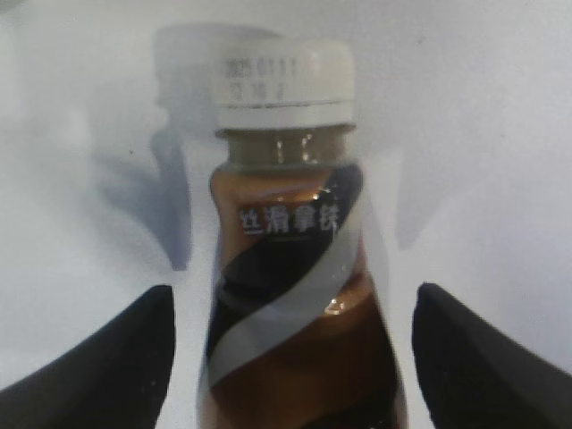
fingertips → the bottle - 25 mm.
